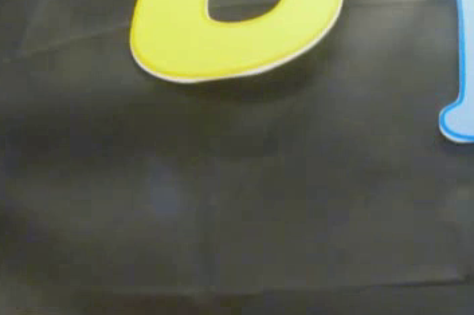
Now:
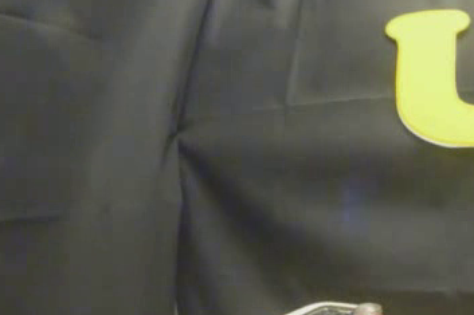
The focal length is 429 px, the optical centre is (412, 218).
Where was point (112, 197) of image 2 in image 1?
out of view
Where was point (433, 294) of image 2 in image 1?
[178, 301]
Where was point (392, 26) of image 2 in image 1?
out of view
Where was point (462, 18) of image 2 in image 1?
out of view
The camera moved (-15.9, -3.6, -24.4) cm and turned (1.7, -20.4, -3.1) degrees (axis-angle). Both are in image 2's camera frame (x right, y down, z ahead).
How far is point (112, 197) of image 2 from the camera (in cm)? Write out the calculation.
Same point in image 1: out of view, so can't triangulate
Depth ~ 70.3 cm
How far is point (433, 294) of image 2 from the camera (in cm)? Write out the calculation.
Same point in image 1: (178, 301)
Lens distortion: too large to triangulate
Depth ~ 80.4 cm
